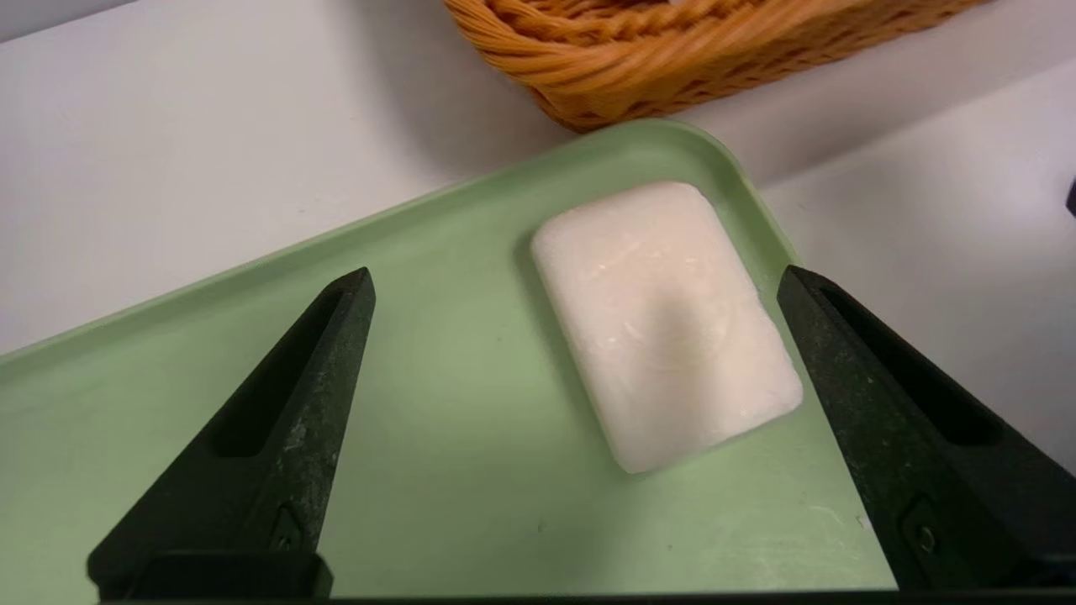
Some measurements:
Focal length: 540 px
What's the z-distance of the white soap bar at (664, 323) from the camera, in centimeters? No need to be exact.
I'd say 17 cm.

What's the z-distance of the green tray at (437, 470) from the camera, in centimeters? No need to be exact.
I'd say 18 cm.

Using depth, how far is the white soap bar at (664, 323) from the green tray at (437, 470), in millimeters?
My estimate is 89 mm.

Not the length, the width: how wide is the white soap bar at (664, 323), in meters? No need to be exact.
Something like 0.06 m.

